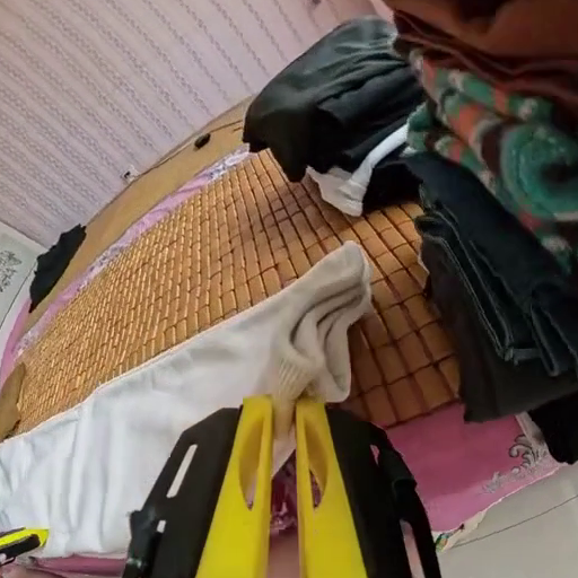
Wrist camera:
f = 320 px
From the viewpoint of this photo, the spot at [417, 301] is two hundred ninety millimetres away.
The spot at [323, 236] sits four hundred thirty millimetres from the camera.
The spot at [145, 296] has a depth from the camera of six hundred eighteen millimetres.
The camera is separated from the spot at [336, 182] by four hundred seven millimetres.
